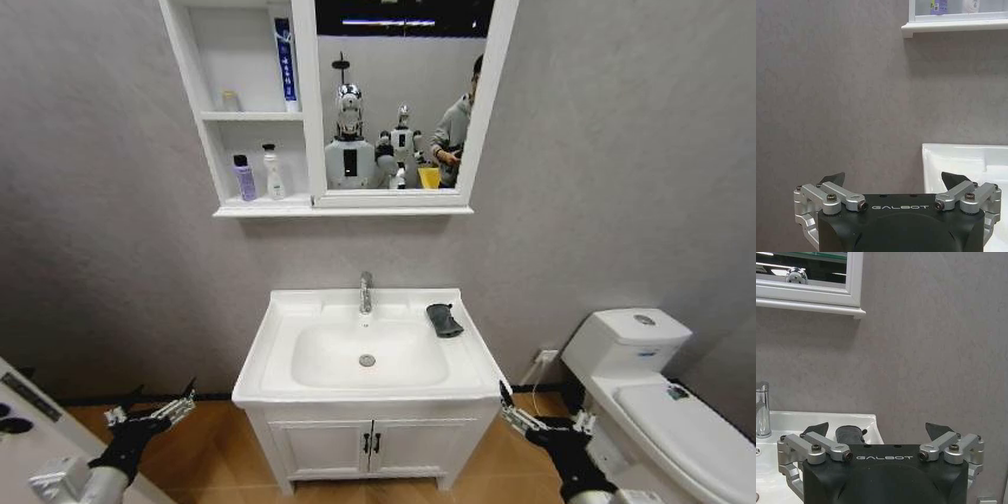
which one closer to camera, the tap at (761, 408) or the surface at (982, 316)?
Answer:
The tap at (761, 408)
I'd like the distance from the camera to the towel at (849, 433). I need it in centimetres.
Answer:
Roughly 66.1 cm
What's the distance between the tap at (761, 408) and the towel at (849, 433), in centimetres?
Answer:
Roughly 30.5 cm
